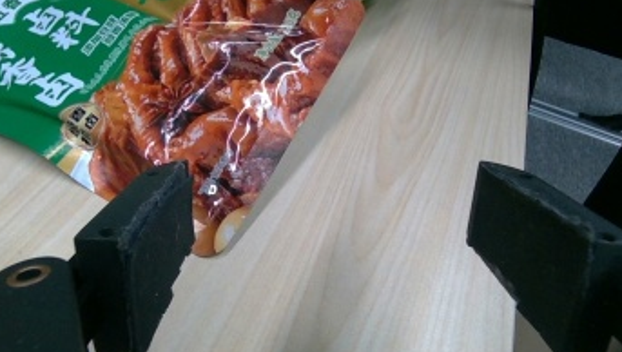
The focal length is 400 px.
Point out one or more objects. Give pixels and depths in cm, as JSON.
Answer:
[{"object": "snack packet", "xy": [213, 97], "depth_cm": 19.0}]

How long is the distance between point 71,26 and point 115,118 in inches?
3.01

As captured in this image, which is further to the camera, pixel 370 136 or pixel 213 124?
pixel 370 136

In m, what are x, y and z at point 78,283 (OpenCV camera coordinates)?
(-0.038, 0.018, 0.063)

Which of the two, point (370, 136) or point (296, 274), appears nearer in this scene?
point (296, 274)

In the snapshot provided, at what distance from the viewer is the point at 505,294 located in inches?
6.82

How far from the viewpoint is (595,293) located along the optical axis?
0.067 m

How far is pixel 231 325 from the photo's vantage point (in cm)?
15.1

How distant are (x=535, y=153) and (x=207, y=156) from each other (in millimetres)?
1175

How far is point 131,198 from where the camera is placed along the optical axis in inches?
2.95

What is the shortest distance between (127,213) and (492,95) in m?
0.248

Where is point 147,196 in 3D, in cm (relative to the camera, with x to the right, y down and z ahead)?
(-3.2, 0.4, 7.6)

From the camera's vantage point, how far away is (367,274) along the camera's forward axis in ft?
0.561

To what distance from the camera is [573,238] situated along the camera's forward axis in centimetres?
6.9

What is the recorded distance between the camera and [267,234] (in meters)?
0.176

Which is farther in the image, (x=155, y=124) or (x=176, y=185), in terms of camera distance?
(x=155, y=124)

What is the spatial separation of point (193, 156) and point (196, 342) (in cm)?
7.9

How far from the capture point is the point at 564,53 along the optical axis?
1.451 metres
